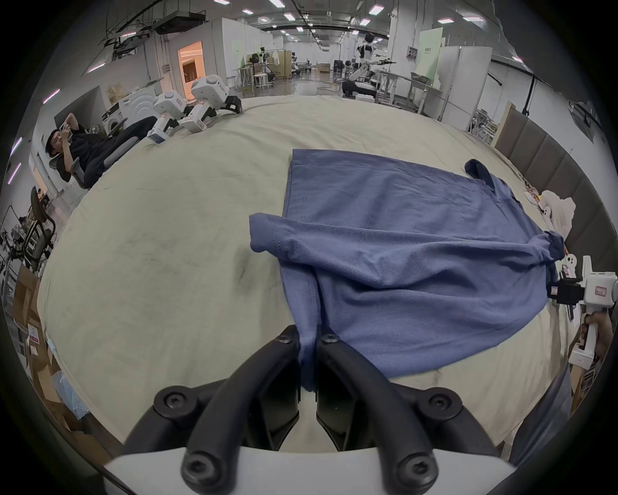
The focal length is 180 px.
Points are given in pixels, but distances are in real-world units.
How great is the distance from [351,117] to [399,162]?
0.992 feet

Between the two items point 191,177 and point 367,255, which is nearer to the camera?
point 367,255

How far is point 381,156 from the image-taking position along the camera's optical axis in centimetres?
29.0

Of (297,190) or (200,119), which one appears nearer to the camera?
(297,190)

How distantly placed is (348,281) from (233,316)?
0.338 ft

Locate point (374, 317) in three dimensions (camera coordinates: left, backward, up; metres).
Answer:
(-0.053, -0.137, -0.057)

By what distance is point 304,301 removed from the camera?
0.14m

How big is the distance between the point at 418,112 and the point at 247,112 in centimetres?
369.6

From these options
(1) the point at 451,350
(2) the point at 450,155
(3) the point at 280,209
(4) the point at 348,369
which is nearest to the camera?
(4) the point at 348,369

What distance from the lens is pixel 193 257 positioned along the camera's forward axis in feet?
0.56

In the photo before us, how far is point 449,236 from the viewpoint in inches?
7.54

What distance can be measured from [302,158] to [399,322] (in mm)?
267

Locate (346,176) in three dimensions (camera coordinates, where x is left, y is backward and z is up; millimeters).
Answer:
(-53, -247, 103)

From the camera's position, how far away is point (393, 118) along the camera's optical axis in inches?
20.75

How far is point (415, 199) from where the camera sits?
23.1cm

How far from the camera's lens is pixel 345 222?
19.6 cm

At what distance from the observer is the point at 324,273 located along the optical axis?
0.15 metres

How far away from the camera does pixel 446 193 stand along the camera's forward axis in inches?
9.88

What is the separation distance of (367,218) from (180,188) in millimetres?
288

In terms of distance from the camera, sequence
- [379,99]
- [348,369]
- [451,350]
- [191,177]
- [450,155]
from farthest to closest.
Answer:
1. [379,99]
2. [450,155]
3. [191,177]
4. [451,350]
5. [348,369]

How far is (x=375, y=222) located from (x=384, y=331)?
0.12 m

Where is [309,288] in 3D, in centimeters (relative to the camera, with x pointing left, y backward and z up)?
(0.0, -14.2, -3.2)

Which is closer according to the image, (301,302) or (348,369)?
(348,369)
